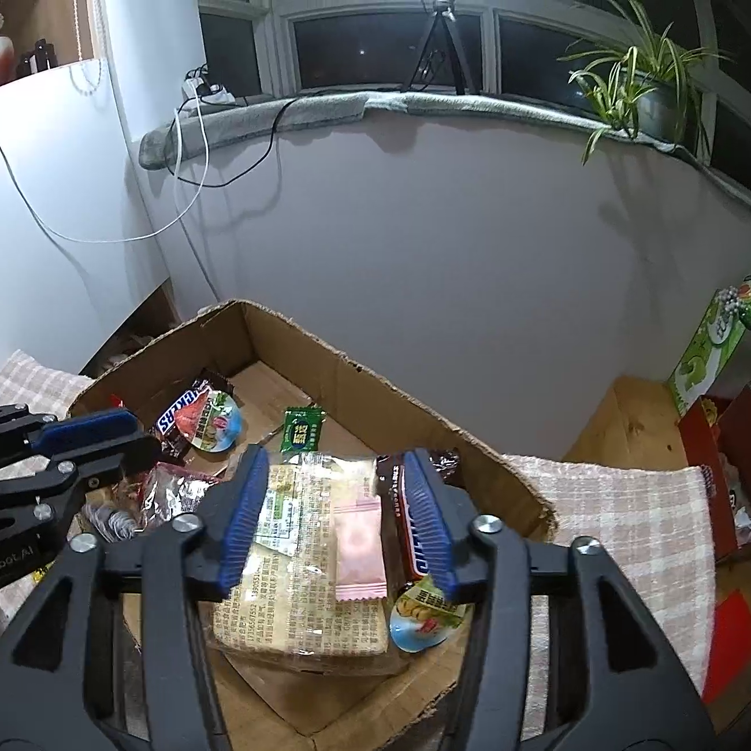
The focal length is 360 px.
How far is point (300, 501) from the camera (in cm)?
16.4
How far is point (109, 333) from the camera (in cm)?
57.4
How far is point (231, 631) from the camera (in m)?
0.119
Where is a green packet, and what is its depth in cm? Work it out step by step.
Pixel: (302, 431)
Opposite edges: (283, 428), (321, 435)
Size in the image = √((321 - 283)² + (435 - 428)²) = 39 px
Physical size ≈ 2.6 cm
Depth = focal length × physical size / size in the image = 360 × 2.6 / 39 = 24.0 cm
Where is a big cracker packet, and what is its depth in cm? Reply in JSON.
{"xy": [297, 555], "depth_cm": 14.6}
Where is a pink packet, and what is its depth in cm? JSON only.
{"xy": [360, 543], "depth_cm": 14.2}
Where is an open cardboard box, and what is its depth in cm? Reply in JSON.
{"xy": [331, 353], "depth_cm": 20.7}
